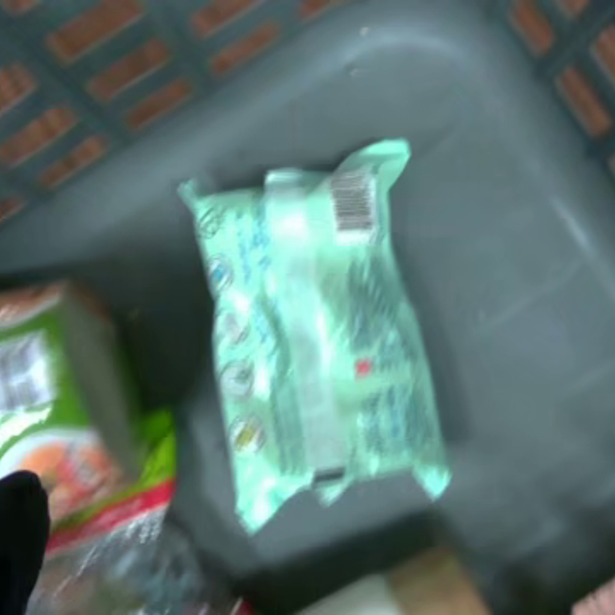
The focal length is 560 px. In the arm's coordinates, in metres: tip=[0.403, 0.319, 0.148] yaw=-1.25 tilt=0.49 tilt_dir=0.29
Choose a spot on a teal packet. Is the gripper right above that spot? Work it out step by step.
Teal packet: pixel (332, 421)
Spot straight below the gripper: (324, 420)
Gap right in the picture ≈ 0.003 m
Gap up in the picture ≈ 0.000 m
Picture right, in the arm's axes = (cos(yaw), sin(yaw)) = (cos(-1.25), sin(-1.25)) = (0.315, -0.949)
Picture up, in the arm's axes = (-sin(yaw), cos(yaw)) = (0.949, 0.315)
Move = gap right * picture right + gap up * picture up = 0.003 * (0.315, -0.949) + 0.000 * (0.949, 0.315) = (0.001, -0.003) m
New position = tip + move = (0.403, 0.319) + (0.001, -0.003) = (0.404, 0.316) m
Length of the move = sqrt(0.001^2 + (-0.003)^2) = 0.003 m
Lined up (within 0.02 m)? 0.003 < 0.02, so yes
